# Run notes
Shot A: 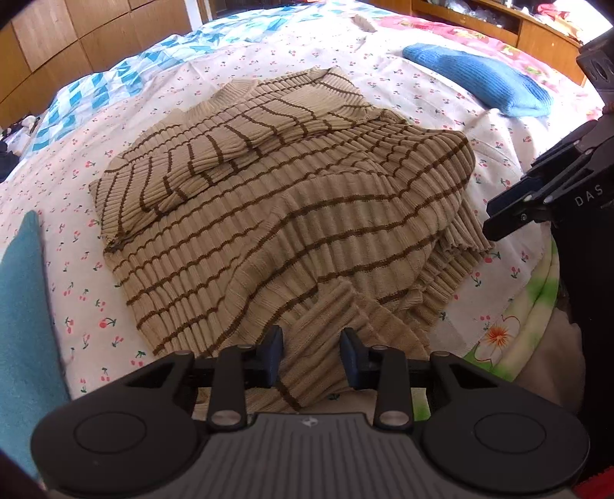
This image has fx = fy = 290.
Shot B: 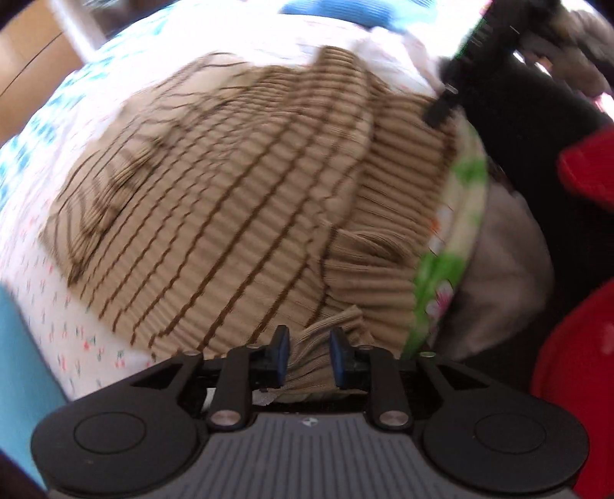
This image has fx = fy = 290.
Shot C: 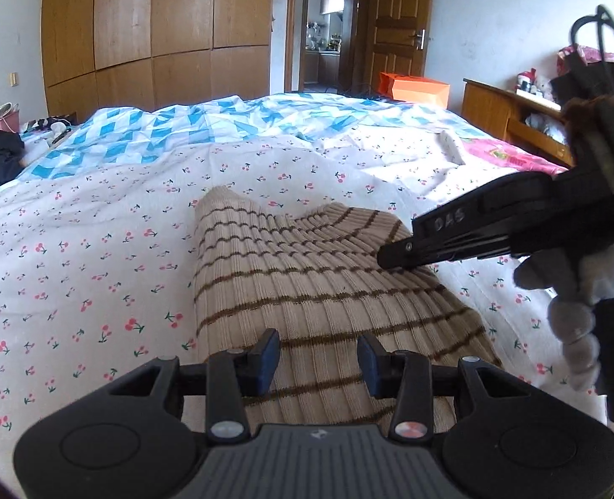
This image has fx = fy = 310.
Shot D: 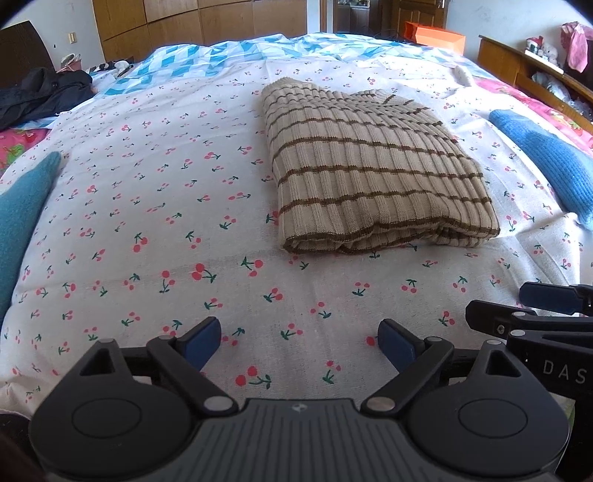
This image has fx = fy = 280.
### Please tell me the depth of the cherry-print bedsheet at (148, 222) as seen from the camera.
21.4 centimeters

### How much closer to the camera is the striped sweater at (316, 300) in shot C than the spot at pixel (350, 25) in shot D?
348.8 centimeters

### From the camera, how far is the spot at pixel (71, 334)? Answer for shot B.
21.7 centimeters

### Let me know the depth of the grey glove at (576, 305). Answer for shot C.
11.3 centimeters

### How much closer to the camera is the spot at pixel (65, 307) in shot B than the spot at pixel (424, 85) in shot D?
20.2 centimeters

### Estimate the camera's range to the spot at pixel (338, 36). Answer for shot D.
89.3 centimeters

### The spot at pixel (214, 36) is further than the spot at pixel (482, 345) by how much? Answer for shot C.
154.0 centimeters

